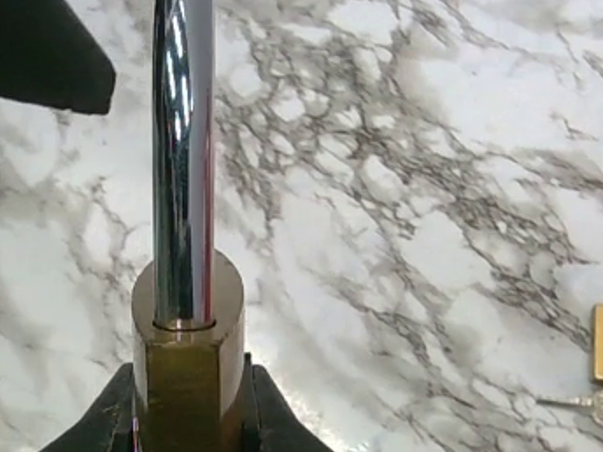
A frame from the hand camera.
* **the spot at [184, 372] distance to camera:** 8.8 cm
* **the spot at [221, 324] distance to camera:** 9.1 cm
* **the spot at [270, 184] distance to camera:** 48.1 cm
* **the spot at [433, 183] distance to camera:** 47.0 cm
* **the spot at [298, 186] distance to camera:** 47.8 cm
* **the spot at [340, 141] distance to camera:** 49.4 cm
